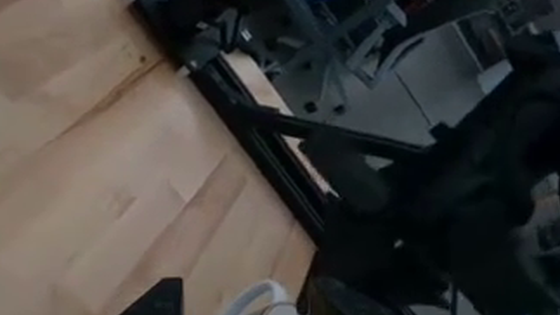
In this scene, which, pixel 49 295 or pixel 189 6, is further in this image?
pixel 189 6

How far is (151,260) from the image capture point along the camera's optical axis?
51.6 cm

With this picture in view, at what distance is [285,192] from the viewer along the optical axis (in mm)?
771

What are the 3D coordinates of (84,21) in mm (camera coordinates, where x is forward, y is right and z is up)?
(598, -212, 147)

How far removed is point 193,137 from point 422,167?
0.368m

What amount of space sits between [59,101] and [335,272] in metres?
0.314

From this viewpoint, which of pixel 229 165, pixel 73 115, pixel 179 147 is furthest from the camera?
pixel 229 165

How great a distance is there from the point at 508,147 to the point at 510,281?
0.241 ft

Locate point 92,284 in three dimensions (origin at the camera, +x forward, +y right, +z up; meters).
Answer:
(0.448, -0.157, -0.106)

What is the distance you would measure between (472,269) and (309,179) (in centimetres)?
50.7

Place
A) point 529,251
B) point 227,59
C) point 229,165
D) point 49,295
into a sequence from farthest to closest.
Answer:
point 227,59, point 229,165, point 49,295, point 529,251

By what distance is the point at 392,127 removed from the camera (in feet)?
13.494

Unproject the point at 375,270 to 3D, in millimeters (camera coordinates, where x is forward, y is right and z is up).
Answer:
(354, 58, -71)

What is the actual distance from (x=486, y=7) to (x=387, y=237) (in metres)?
2.895

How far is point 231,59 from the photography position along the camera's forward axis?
2.688 feet

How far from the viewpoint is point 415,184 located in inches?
13.61

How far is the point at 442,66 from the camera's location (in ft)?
17.979

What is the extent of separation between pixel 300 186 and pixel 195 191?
8.66 inches

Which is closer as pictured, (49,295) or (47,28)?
(49,295)

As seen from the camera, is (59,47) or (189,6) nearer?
(59,47)

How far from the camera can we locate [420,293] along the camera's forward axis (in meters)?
0.360

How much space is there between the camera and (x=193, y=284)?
549mm

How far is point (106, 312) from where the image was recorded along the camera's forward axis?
44.6 centimetres
